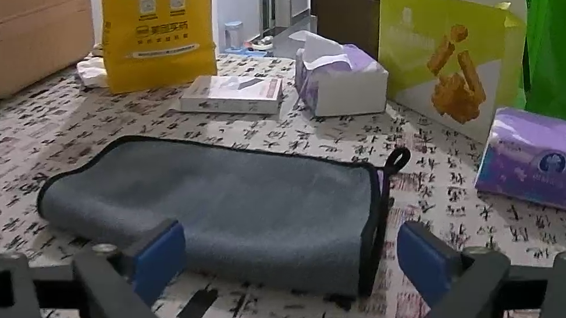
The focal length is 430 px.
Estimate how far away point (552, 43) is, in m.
0.454
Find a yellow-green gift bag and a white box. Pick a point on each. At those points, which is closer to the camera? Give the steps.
Yellow-green gift bag: pixel (451, 30), depth: about 48.2 cm
White box: pixel (209, 93), depth: about 57.5 cm
Depths: 48.2 < 57.5
Closer to the camera: yellow-green gift bag
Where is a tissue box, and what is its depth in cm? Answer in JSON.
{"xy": [538, 159], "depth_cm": 35.1}
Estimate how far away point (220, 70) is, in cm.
74.3
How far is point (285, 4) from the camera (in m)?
4.062
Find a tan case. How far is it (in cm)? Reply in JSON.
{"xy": [21, 11], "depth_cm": 60.3}
